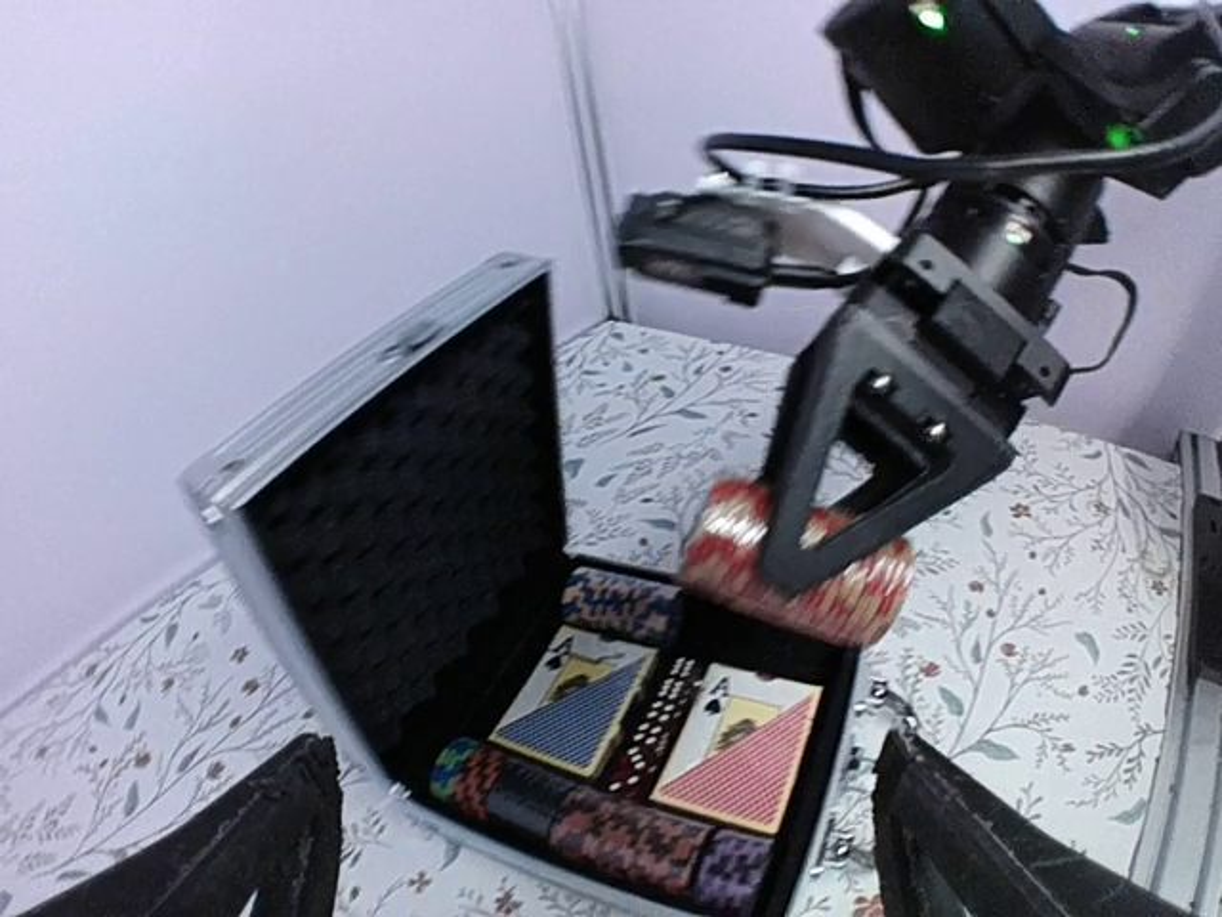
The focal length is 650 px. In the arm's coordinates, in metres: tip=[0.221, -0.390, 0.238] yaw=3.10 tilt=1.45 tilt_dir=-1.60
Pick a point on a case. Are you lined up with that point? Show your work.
Case: at (384, 511)
Going straight down, the gripper lands: below the picture
Error right in the picture ≈ -0.104 m
Error up in the picture ≈ 0.162 m
Picture right, in the arm's axes = (cos(yaw), sin(yaw)) = (cos(3.10), sin(3.10)) = (-0.999, 0.042)
Picture up, in the arm's axes = (-sin(yaw), cos(yaw)) = (-0.042, -0.999)
Move = error right × picture right + error up × picture up = -0.104 × (-0.999, 0.042) + 0.162 × (-0.042, -0.999) = (0.097, -0.166) m
Target = tip + move = (0.221, -0.390) + (0.097, -0.166) = (0.318, -0.556) m
Length of the move = √(0.097² + (-0.166)²) = 0.192 m
Lined up (within 0.02 m)? 0.192 ≥ 0.02, so no
